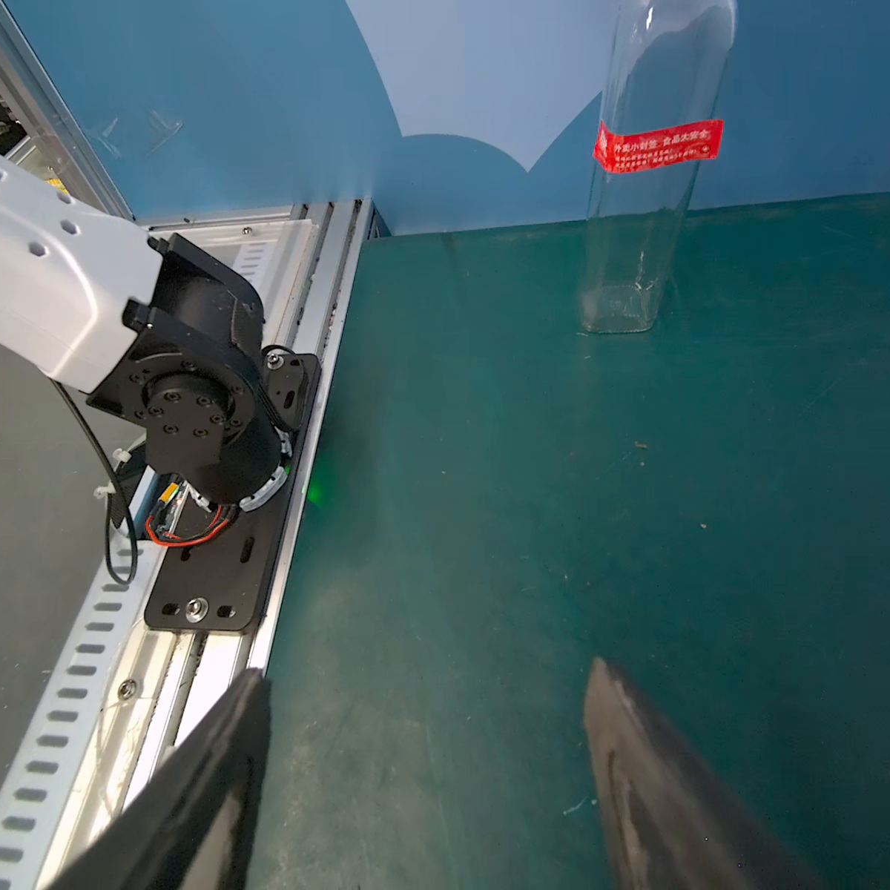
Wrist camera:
[request] Camera view: the red label @ x=681, y=143 left or right of the gripper?
a) right
b) left
[reply] a) right
[request] In its own camera frame, must the tool tip rise or drop to point straight at the red label @ x=681, y=143?
a) down
b) up
[reply] b) up
[request] depth of the red label @ x=681, y=143
a) 7.5 centimeters
b) 27.7 centimeters
c) 14.4 centimeters
[reply] b) 27.7 centimeters
